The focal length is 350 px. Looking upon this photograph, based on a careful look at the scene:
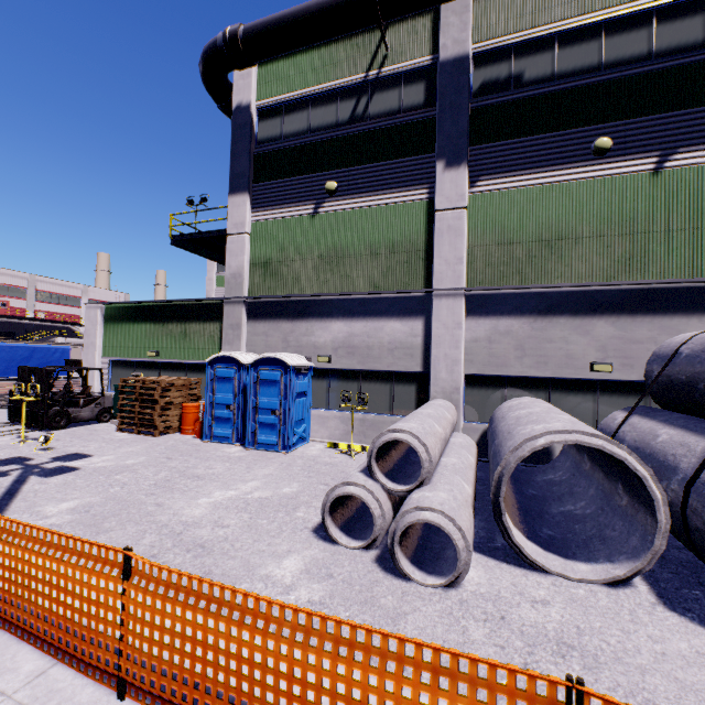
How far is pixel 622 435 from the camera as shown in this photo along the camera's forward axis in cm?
729

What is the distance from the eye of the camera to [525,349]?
33.4 feet

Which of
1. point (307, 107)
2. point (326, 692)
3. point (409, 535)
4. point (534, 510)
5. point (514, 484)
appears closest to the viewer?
point (326, 692)

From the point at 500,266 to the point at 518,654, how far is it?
9396mm

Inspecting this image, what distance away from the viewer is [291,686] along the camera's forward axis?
87.0 inches

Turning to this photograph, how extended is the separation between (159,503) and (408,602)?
497cm

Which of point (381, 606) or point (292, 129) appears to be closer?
point (381, 606)

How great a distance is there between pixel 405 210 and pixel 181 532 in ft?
34.7

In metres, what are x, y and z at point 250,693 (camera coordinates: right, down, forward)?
(-0.67, 2.24, 2.32)

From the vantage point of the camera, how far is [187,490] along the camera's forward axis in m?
7.34

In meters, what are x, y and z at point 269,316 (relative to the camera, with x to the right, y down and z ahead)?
(-3.12, -1.34, 13.24)

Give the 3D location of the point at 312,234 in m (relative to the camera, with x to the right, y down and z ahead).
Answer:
(-1.45, -4.28, 12.73)

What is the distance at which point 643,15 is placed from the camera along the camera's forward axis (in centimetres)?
959

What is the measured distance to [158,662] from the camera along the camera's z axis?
2.57m

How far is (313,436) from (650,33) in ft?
49.9

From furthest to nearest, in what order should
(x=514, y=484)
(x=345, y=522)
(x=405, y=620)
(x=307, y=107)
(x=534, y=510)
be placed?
(x=307, y=107) → (x=514, y=484) → (x=534, y=510) → (x=345, y=522) → (x=405, y=620)

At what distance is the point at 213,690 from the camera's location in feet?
7.92

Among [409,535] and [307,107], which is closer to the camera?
[409,535]

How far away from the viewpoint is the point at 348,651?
83.0 inches

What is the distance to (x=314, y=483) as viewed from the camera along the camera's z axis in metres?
8.05

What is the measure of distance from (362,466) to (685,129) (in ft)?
38.7

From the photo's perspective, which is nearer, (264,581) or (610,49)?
(264,581)

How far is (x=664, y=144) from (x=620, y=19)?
153 inches
